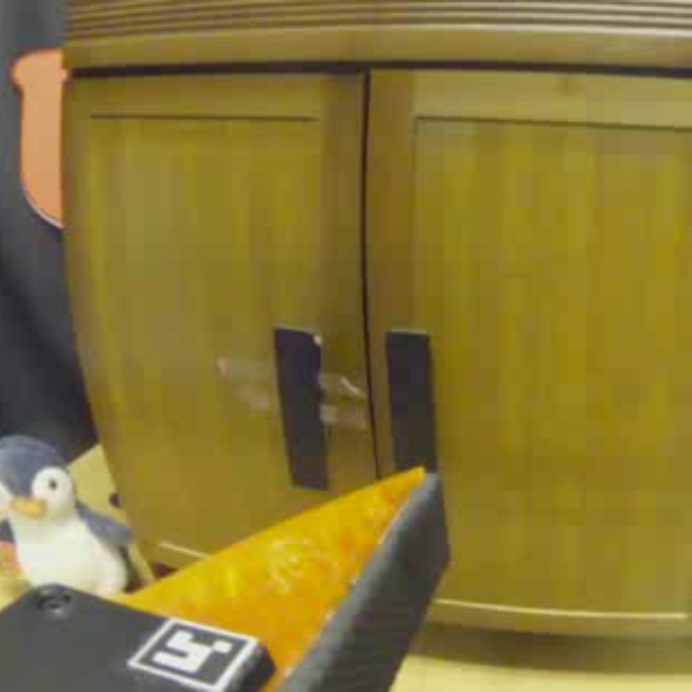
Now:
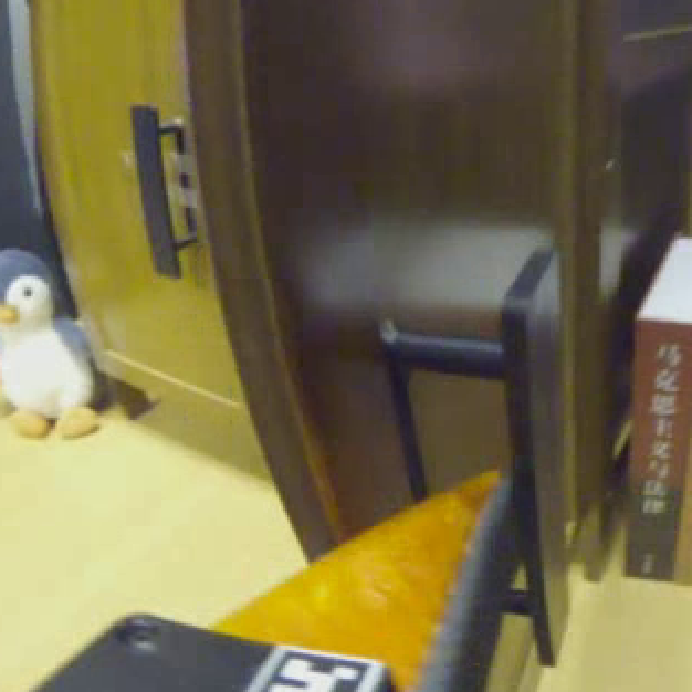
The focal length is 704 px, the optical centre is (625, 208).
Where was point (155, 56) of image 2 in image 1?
[281, 265]
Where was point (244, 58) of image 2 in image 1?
moved
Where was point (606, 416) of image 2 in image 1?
out of view
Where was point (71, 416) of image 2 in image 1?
hidden
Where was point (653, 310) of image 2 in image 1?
out of view
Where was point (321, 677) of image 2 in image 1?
on the gripper
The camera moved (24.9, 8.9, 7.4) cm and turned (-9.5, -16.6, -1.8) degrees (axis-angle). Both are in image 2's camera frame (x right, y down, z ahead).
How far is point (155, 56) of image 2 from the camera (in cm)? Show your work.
Match in image 1: (281, 265)
Lens distortion: too large to triangulate
Depth ≈ 43.1 cm
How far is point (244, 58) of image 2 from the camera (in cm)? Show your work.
Match in image 1: it moved, so can't triangulate
Depth ≈ 9.2 cm
